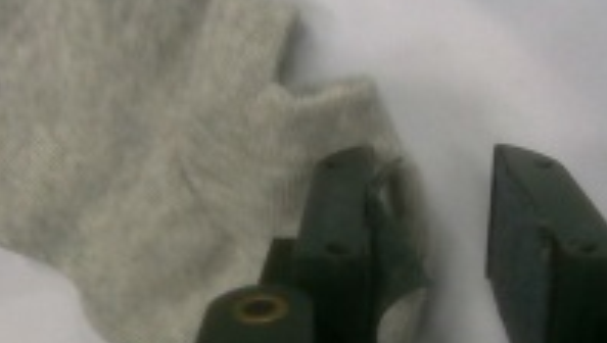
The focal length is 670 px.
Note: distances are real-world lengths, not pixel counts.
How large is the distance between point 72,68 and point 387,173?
0.239 ft

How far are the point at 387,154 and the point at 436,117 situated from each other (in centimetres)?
1.4

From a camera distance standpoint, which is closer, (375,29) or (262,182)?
(262,182)

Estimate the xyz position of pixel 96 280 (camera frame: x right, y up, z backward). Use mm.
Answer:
(-42, -22, -143)

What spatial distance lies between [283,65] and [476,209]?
1.86 inches

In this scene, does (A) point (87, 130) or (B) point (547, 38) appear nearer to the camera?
(B) point (547, 38)

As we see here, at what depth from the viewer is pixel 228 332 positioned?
6.2 cm

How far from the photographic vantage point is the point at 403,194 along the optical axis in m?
0.12

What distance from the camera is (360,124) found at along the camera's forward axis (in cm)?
10.8

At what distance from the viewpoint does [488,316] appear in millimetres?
112

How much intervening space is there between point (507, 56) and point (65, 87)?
0.09 meters

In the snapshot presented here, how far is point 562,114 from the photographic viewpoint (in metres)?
0.11

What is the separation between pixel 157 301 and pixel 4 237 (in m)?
0.04

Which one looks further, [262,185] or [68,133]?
[68,133]

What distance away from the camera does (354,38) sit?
0.13 m

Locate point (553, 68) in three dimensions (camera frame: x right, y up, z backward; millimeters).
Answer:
(44, 18, -114)

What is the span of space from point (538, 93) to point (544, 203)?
4.5 centimetres

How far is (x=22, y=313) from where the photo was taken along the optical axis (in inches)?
6.04

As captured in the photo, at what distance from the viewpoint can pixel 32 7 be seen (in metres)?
0.14

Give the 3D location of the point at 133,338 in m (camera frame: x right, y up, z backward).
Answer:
(-0.032, -0.032, -0.133)

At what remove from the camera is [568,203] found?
76mm
